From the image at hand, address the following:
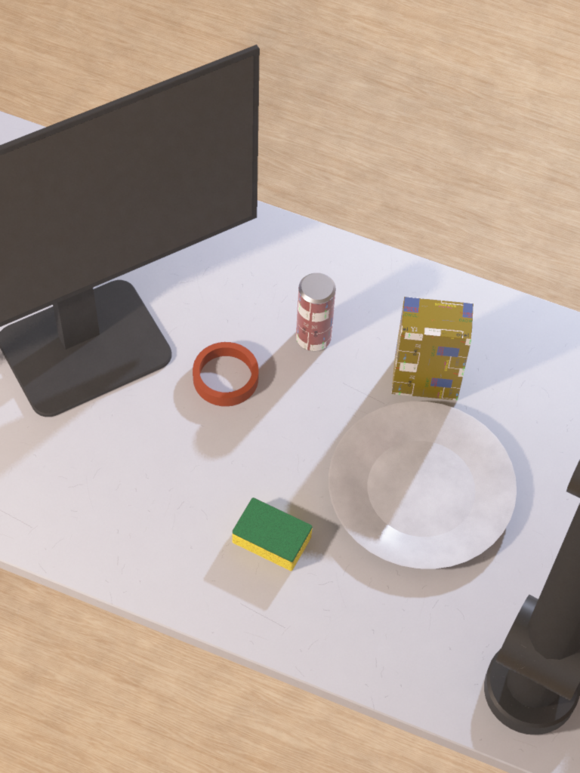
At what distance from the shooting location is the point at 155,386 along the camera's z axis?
7.597ft

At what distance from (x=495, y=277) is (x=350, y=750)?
1125 millimetres

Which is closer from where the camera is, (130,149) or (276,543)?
(130,149)

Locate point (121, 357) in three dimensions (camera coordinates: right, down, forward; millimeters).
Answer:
(-245, -42, 2328)

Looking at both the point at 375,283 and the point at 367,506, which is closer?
the point at 367,506

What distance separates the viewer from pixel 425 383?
228.4 centimetres

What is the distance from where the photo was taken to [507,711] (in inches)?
80.35

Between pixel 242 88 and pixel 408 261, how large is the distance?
508 millimetres

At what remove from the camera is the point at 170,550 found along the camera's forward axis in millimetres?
2182

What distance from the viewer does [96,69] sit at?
12.431 ft

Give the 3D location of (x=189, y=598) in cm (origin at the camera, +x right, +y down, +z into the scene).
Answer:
(-13.5, 28.5, 214.7)

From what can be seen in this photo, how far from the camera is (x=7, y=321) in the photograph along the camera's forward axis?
86.07 inches

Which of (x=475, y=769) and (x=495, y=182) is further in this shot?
(x=495, y=182)

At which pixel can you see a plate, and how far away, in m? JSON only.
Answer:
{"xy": [422, 485], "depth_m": 2.240}

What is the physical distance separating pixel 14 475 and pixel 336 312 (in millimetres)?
536

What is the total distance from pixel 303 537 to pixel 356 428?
19.6 centimetres

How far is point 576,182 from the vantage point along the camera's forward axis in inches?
143.79

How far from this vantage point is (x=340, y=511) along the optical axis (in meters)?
2.199
